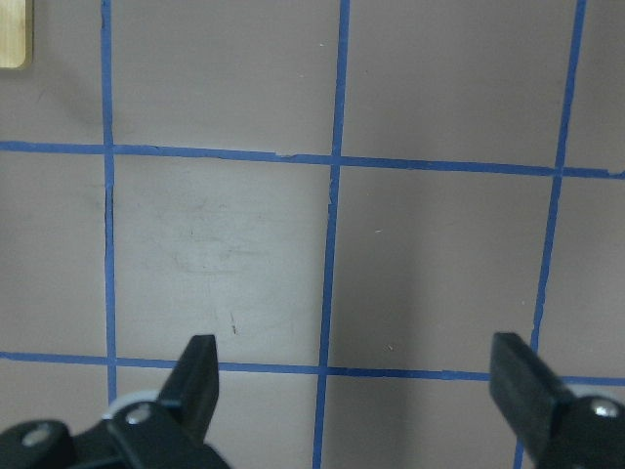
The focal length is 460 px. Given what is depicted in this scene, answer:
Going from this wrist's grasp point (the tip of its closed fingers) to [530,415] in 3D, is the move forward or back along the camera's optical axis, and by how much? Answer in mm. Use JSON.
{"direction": "back", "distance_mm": 43}

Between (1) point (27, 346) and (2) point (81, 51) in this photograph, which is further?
(1) point (27, 346)

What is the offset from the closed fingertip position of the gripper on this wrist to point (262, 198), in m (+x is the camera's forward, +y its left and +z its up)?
(0.329, 0.074, 0.075)

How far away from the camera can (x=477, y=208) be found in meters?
0.493

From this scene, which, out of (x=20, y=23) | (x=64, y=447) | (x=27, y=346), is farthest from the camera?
(x=27, y=346)

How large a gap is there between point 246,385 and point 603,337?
0.410 metres

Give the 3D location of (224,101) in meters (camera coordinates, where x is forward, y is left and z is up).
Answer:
(0.472, 0.100, 0.136)

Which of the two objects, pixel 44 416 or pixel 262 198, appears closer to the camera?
pixel 262 198

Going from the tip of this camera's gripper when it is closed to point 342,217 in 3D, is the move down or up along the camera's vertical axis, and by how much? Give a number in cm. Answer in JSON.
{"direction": "up", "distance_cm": 5.5}

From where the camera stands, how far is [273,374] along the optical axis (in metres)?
0.520

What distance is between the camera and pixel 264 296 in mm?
505

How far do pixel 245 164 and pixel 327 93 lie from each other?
11.3 cm

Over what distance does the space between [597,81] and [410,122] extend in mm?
198

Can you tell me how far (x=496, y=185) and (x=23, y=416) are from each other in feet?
1.948

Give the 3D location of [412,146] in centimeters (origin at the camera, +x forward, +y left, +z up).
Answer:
(48.1, -9.7, 9.1)

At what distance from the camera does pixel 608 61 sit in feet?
1.542

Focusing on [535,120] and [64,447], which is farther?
[535,120]

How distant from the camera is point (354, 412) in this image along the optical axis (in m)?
0.529

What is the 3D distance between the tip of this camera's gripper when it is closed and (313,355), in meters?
0.372

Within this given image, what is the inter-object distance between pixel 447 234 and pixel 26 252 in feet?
1.499

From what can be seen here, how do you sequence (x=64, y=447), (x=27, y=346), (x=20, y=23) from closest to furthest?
(x=64, y=447) → (x=20, y=23) → (x=27, y=346)

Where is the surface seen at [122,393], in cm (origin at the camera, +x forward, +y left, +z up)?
(52.2, 22.6, -18.3)

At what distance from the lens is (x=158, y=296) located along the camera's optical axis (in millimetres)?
504

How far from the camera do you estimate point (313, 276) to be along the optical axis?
0.503 meters

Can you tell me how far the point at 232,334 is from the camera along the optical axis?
0.512 meters

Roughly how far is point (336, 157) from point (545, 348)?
12.66 inches

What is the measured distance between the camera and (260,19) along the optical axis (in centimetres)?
45.9
